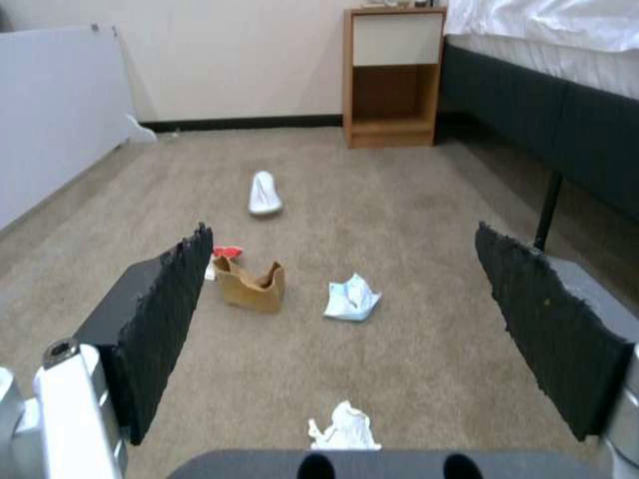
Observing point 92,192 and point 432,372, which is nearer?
point 432,372

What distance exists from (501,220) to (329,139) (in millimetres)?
858

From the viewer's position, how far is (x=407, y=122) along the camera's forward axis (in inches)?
60.30

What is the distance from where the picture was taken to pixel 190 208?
43.80 inches

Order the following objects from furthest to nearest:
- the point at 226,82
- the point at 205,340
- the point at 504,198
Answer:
1. the point at 226,82
2. the point at 504,198
3. the point at 205,340

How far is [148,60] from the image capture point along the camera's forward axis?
164.9 cm

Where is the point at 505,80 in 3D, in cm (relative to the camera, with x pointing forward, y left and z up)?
(96.9, -55.6, 35.9)

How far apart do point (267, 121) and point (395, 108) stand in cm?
67.9

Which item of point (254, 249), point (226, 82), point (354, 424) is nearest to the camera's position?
point (354, 424)

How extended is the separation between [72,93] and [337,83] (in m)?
1.171

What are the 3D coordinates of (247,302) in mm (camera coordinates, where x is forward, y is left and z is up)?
(733, 164, -106)

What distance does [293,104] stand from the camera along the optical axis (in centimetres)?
173.7

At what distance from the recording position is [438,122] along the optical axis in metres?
1.718

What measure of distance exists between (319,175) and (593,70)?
2.762 feet

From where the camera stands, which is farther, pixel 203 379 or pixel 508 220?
pixel 508 220

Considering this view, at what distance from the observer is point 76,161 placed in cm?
129.9

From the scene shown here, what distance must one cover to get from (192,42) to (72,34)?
501 millimetres

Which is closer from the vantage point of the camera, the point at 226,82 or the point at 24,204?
the point at 24,204

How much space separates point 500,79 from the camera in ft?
3.253

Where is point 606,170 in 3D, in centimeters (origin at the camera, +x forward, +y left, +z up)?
(66.2, -58.6, 10.6)

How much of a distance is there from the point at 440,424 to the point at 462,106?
1012mm

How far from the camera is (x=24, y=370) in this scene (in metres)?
0.629

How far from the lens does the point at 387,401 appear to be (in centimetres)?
56.7
